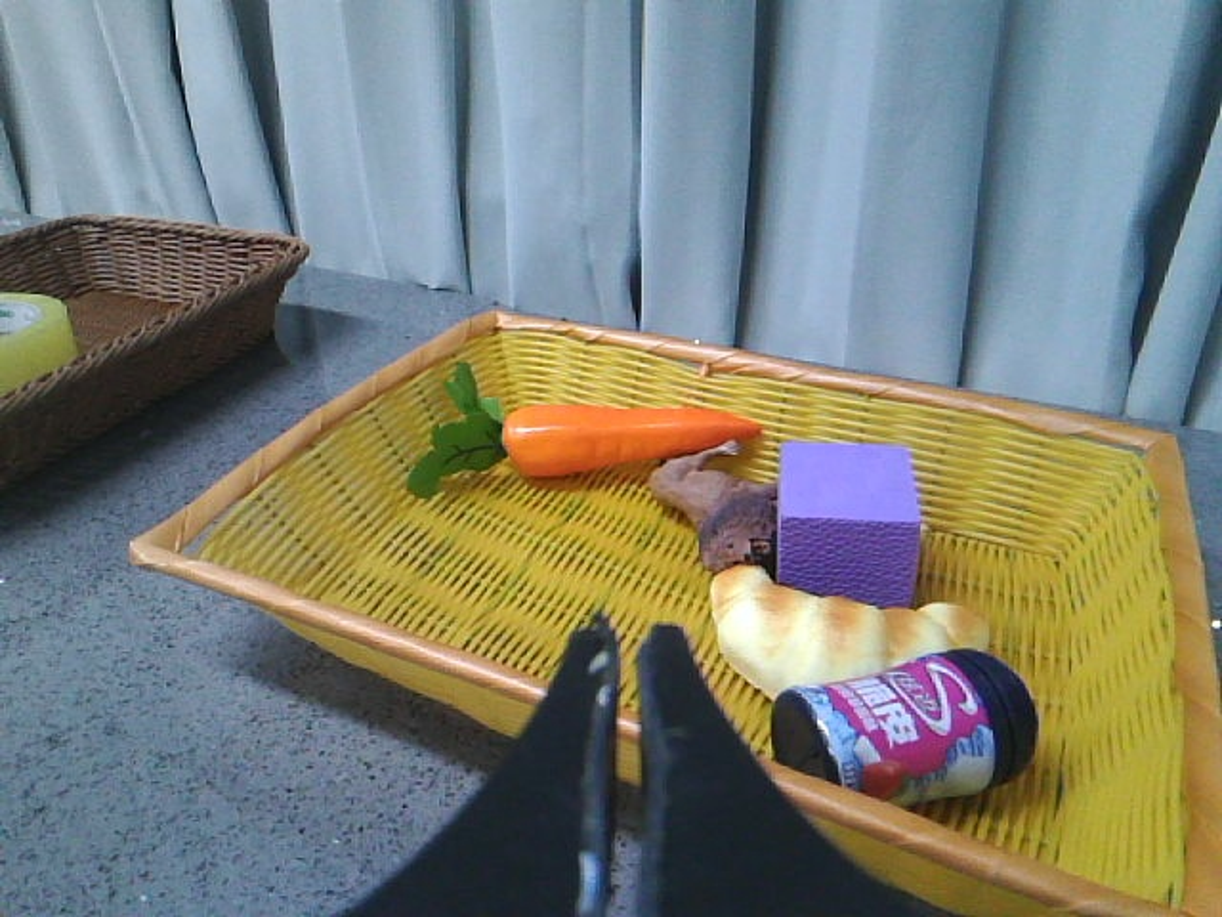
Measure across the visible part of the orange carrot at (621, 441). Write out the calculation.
True size ≈ 12.3 cm
Endpoints: (503, 441), (728, 441)
Size in the image = 728 - 503 = 225 px
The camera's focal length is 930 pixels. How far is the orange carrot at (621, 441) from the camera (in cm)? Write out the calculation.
Depth = focal length × true size / size in the image = 930 × 12.3 / 225 = 50.8 cm
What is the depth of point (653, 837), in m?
0.071
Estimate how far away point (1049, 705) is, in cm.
37.9
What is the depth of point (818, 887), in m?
0.064
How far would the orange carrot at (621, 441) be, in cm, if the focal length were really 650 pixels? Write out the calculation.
Depth = focal length × true size / size in the image = 650 × 12.3 / 225 = 35.5 cm
